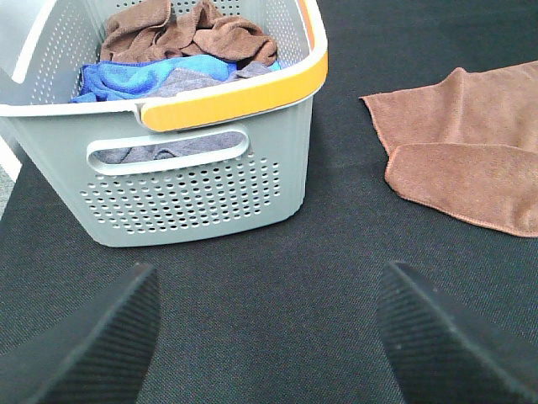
Input: Do I correct left or right to get aligned with the grey basket at <193, 190>?
Output: left
Input: In gripper-forward terms, how far away is the grey basket at <193, 190> from the tips? [cm]
Output: 23.4cm
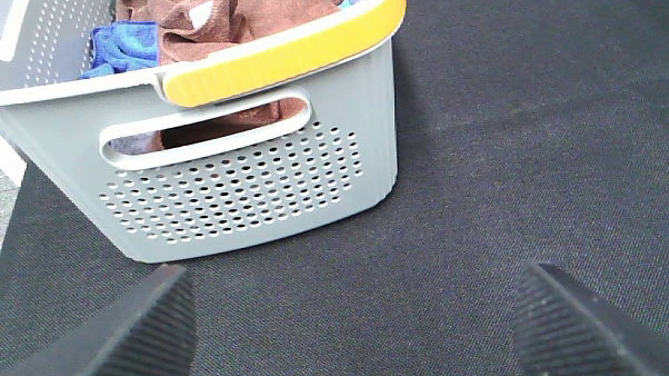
Input: Do I correct left or right to get aligned with the grey basket at <261, 195>?
Output: left
Input: In gripper-forward terms, how far away is the blue cloth at <122, 42> from the tips? [cm]
Output: 38.8cm
